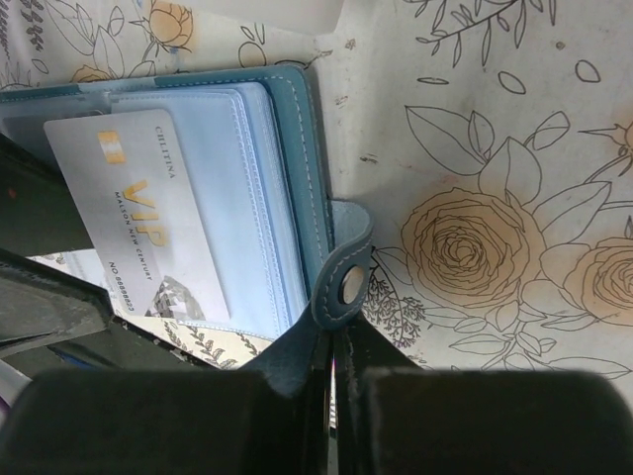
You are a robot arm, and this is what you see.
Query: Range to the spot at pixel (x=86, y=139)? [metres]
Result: Roughly 0.155m.
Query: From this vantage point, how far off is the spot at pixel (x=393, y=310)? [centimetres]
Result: Roughly 14.5cm.
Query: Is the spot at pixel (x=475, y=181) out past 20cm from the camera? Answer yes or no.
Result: No.
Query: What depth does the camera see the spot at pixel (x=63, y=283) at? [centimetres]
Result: Roughly 13.3cm.
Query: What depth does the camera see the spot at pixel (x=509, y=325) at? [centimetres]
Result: Roughly 12.6cm.
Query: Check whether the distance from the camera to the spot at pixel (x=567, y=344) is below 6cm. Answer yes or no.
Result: No.
